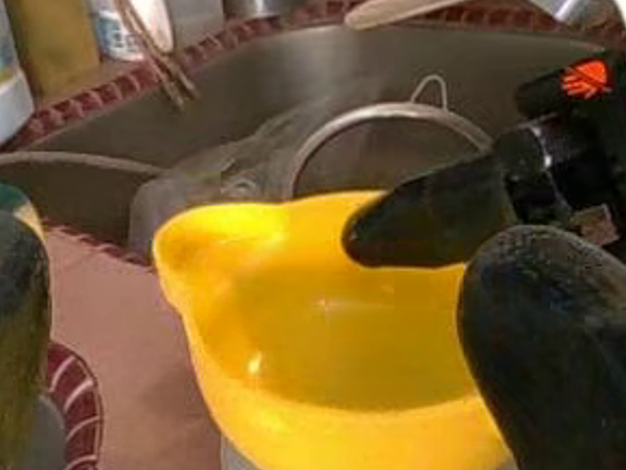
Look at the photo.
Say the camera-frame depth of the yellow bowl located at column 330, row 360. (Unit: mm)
285 millimetres.
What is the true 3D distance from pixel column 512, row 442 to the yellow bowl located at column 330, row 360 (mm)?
189 millimetres.
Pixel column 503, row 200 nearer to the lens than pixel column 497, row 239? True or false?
False.
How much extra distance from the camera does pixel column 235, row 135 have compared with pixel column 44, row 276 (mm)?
667 millimetres.
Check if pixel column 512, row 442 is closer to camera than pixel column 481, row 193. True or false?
True.
